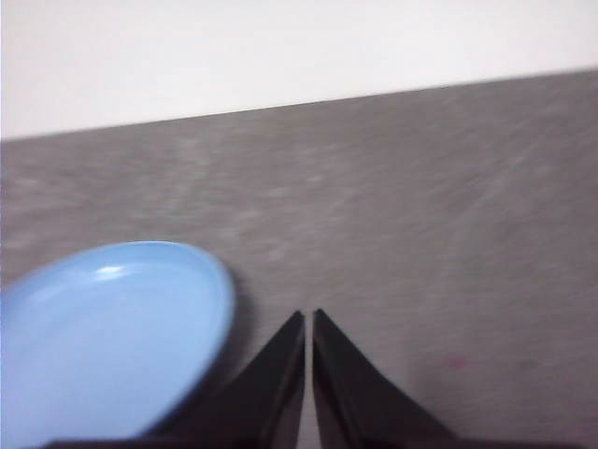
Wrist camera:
I need to know: is the spot at 396,380 over 10 centimetres from the camera?
Answer: yes
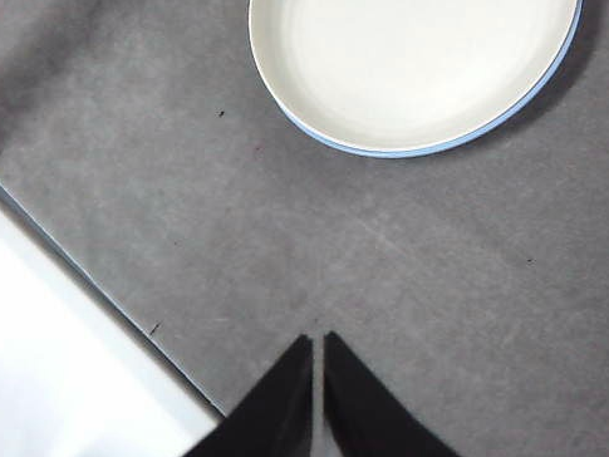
I need to know: is the spot at 207,261 over 84 centimetres from the camera?
Answer: no
